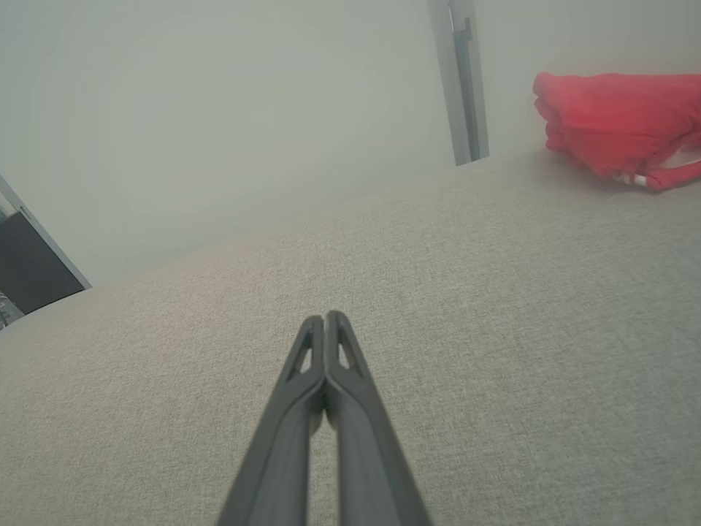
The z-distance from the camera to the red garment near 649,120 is 29 cm.
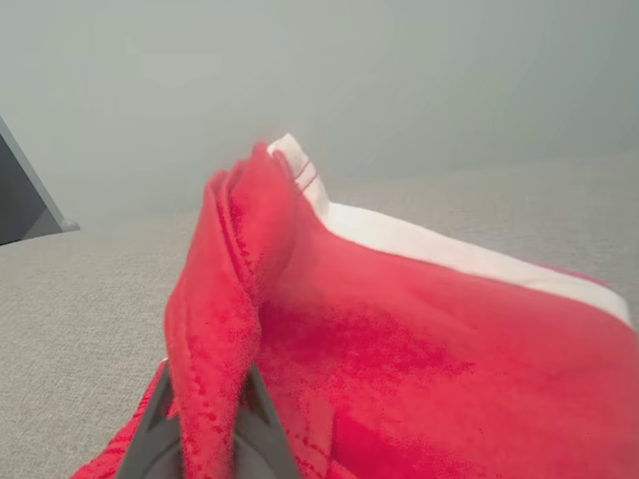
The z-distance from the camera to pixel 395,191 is 38 cm.
